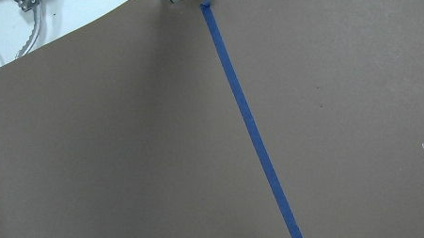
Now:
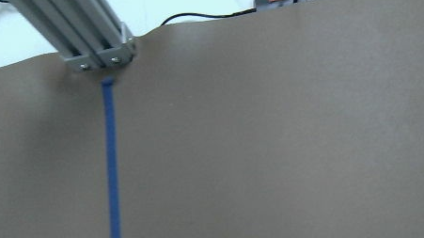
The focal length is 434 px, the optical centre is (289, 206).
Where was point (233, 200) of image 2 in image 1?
[351, 77]
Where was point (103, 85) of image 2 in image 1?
[203, 7]
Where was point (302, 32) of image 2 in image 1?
out of view
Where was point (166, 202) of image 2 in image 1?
[290, 94]
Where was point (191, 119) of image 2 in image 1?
[292, 18]
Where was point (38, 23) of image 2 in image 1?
out of view
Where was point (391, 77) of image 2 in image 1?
out of view
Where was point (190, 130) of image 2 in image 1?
[293, 27]
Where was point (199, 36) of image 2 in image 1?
out of view
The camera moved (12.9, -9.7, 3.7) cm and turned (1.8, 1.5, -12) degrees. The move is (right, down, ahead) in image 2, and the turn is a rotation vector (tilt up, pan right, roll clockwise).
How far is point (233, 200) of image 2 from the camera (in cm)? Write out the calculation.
In image 1: (351, 77)
Lens distortion: small
Without the rotation = (351, 77) rotated by (-1.8, -1.5, 12) degrees = (363, 106)
Shift in x = 363 - 233 = 130 px
Pixels from centre = 363 - 289 = 74 px
Depth = (focal length * move right - pixels from centre * move ahead) / shift = (434 * 12.9 - 74 * 3.7) / 130 = (5598.6 - 273.8) / 130 = 5324.8 / 130 = 41.0 cm
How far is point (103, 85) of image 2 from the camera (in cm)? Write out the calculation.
In image 1: (203, 7)
Lens distortion: small
Without the rotation = (203, 7) rotated by (-1.8, -1.5, 12) degrees = (234, 8)
Shift in x = 234 - 103 = 131 px
Pixels from centre = 234 - 289 = -55 px
Depth = (focal length * move right - pixels from centre * move ahead) / shift = (434 * 12.9 - (-55) * 3.7) / 131 = (5598.6 - (-203.5)) / 131 = 5802.1 / 131 = 44.3 cm
